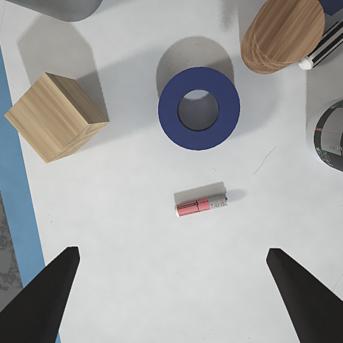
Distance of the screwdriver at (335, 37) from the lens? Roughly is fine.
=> 18 cm
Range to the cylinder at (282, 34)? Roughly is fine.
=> 15 cm
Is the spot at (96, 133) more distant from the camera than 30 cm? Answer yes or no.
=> no
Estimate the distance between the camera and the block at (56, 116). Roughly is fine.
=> 18 cm
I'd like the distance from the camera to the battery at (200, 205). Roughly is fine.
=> 22 cm
